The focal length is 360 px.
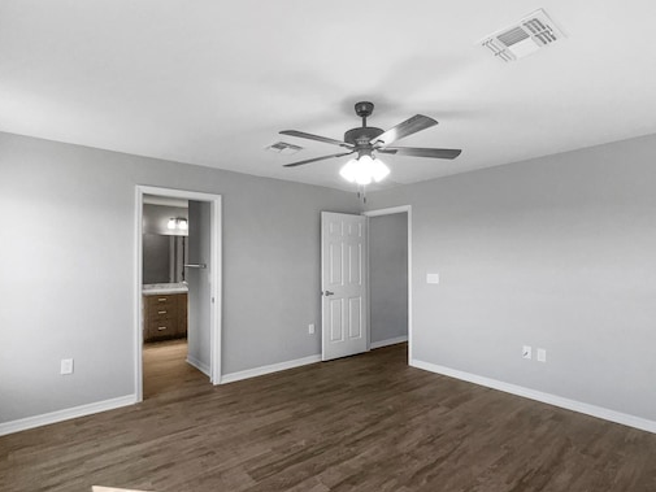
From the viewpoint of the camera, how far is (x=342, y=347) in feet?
16.5

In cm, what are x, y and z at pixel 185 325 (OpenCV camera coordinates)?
(-253, 140, 627)

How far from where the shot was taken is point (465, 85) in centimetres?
215

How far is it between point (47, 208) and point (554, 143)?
451cm

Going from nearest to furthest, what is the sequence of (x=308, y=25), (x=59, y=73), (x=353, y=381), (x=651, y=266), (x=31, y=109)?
(x=308, y=25) < (x=59, y=73) < (x=31, y=109) < (x=651, y=266) < (x=353, y=381)

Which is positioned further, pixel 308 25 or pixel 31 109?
pixel 31 109

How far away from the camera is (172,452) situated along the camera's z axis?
2594 mm

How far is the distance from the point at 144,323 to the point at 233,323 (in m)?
2.55

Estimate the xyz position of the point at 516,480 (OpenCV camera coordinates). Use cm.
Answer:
(120, 150, 228)

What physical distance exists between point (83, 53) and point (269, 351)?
3522mm

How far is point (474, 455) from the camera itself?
2581mm

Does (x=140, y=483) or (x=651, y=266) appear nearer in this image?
(x=140, y=483)

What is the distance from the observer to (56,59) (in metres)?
1.84

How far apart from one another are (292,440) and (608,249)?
10.4 ft

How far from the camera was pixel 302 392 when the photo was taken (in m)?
3.76

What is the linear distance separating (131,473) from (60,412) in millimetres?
1273

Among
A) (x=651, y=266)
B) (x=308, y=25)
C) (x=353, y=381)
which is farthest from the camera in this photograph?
(x=353, y=381)

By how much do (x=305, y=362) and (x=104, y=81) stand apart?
3.80 m

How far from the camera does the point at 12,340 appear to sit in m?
2.88

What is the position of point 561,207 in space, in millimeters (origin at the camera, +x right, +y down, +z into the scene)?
(2271, -378, 3494)

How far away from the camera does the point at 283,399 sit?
3587 millimetres

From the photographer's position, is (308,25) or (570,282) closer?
(308,25)

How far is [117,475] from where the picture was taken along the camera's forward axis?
7.53 feet
